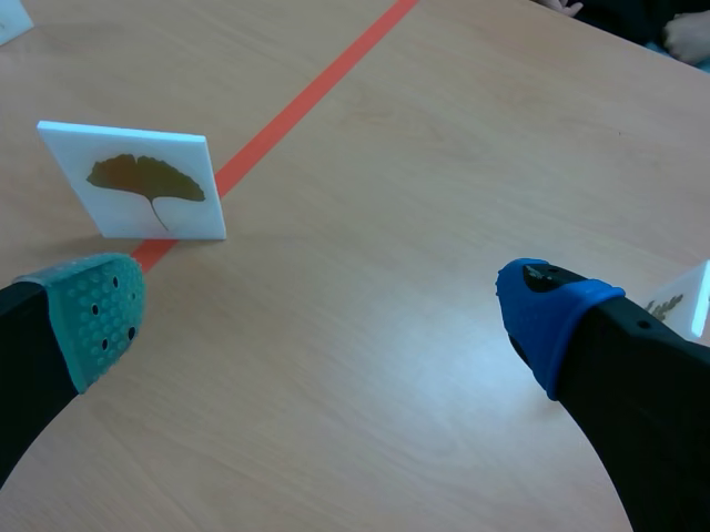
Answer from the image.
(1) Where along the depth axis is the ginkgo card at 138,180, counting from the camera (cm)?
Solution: I'd estimate 26.9 cm.
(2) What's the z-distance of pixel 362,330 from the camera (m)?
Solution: I'd estimate 0.320 m.
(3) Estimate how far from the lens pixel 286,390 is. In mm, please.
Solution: Somewhere near 293 mm.
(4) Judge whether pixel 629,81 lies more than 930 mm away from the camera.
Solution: No
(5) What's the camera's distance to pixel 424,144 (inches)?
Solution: Pixel 424,144 sits about 16.3 in away.
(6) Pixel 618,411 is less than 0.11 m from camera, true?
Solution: Yes
